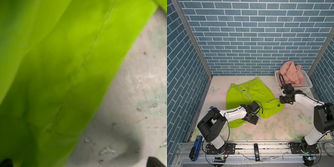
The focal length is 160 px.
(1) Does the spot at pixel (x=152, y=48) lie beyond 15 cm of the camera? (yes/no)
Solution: No.
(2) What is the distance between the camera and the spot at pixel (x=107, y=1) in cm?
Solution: 7.6 cm.
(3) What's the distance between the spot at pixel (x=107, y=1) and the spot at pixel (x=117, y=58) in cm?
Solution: 2.7 cm.
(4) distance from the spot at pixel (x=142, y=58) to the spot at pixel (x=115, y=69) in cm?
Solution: 1.5 cm.
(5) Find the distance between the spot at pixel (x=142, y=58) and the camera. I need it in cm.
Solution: 8.5 cm.
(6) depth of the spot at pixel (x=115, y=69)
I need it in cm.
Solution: 8.5 cm.
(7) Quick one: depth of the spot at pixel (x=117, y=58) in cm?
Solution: 8.4 cm.
